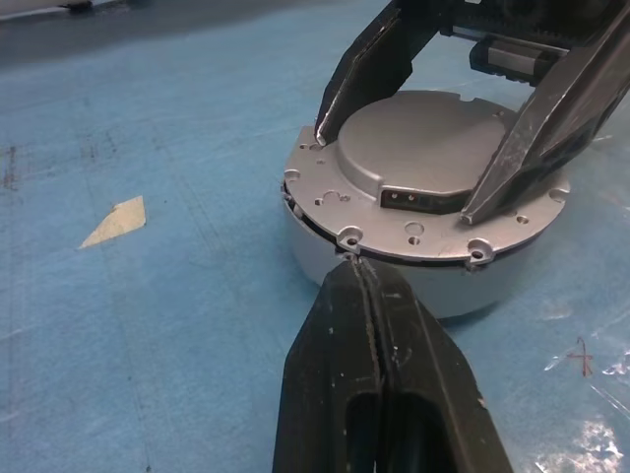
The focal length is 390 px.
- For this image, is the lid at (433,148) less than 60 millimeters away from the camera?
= No.
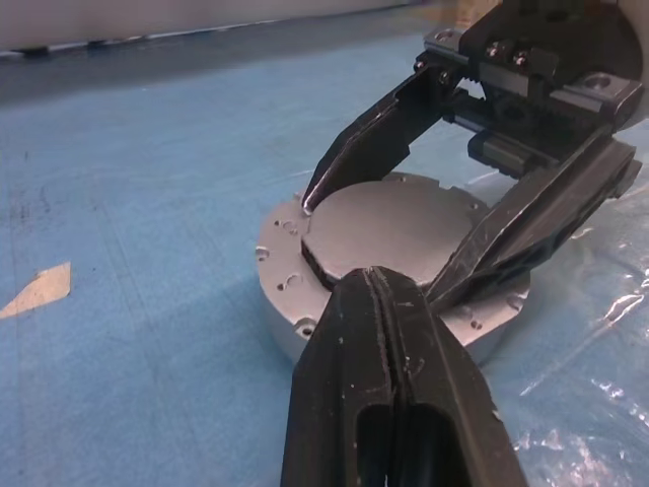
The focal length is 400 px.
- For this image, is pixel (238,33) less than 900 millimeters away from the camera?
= Yes.
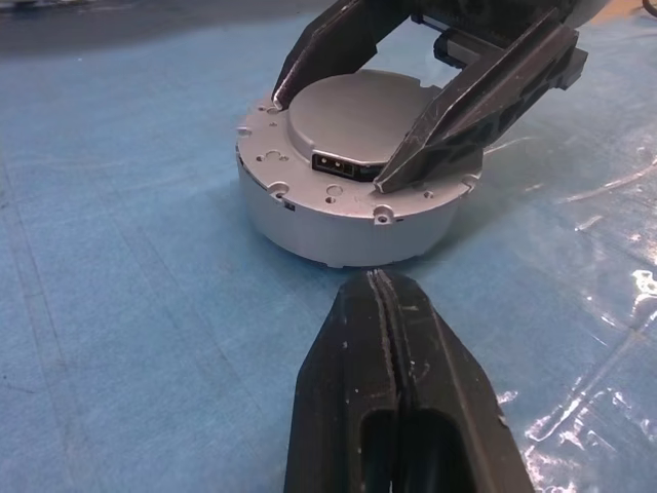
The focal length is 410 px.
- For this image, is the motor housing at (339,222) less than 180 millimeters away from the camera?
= Yes.
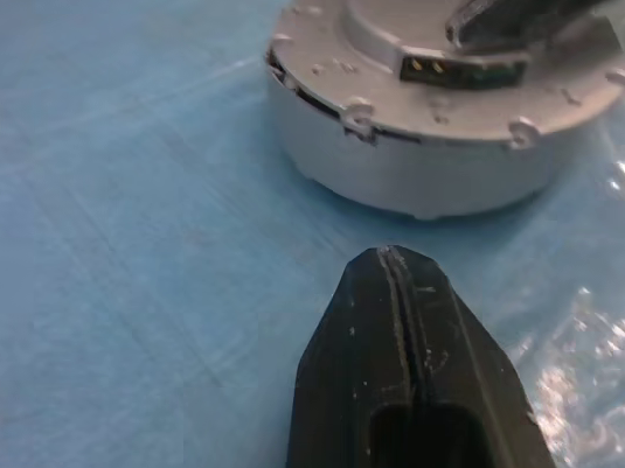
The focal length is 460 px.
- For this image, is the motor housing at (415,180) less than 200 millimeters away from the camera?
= Yes.
